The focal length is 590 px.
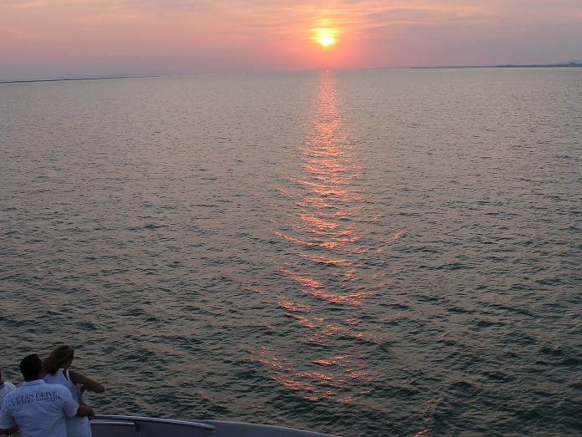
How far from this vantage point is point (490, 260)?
29343 millimetres

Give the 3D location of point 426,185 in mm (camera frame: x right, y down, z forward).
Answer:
(11404, -2734, 48474)

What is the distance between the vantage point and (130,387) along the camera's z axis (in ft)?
66.5

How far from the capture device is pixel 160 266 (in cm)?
3160

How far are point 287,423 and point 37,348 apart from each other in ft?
35.3

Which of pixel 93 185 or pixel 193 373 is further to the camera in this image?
pixel 93 185

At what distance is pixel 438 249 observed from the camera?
31.6 metres

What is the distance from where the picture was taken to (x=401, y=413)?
58.3 ft

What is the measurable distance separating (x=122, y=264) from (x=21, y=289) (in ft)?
16.1

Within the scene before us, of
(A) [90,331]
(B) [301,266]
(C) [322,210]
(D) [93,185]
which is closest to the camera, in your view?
(A) [90,331]

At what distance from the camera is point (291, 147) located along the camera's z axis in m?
78.2

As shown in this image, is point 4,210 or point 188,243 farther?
point 4,210

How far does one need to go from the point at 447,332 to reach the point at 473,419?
5.46 meters

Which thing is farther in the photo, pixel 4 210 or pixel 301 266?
pixel 4 210

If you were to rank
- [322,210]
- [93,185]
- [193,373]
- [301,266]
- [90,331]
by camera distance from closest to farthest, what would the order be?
[193,373] → [90,331] → [301,266] → [322,210] → [93,185]

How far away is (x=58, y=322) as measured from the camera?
25.4 m

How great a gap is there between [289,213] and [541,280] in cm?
1982

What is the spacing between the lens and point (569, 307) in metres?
23.5

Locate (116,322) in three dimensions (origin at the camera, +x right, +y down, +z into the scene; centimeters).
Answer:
(-711, 427, 2522)

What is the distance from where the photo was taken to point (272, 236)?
3608 cm

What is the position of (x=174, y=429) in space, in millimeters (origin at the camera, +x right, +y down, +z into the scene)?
(-2059, 3793, 11003)

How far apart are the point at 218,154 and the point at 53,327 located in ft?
162

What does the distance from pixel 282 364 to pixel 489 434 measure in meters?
7.68
